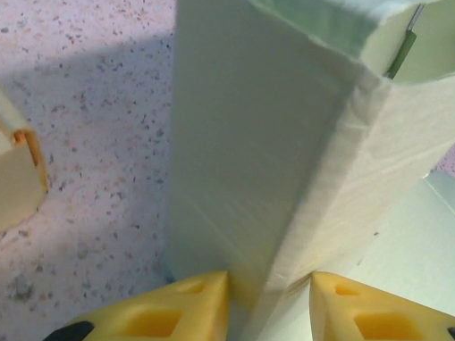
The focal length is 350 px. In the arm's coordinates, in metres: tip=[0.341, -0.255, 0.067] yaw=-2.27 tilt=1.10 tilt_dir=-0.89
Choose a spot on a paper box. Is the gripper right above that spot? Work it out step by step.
Paper box: at (12, 164)
Where the gripper would land: (270, 289)
Offset right in the picture ≈ -0.077 m
Offset up in the picture ≈ 0.033 m
Picture right, in the arm's axes = (cos(yaw), sin(yaw)) = (cos(-2.27), sin(-2.27)) = (-0.644, -0.765)
Picture up, in the arm's axes = (-sin(yaw), cos(yaw)) = (0.765, -0.644)
Move = offset right × picture right + offset up × picture up = -0.077 × (-0.644, -0.765) + 0.033 × (0.765, -0.644) = (0.075, 0.038) m
Target = tip + move = (0.341, -0.255) + (0.075, 0.038) = (0.416, -0.217) m
Distance to move = √(0.075² + 0.038²) = 0.084 m
Lined up (within 0.02 m)? 0.084 ≥ 0.02, so no
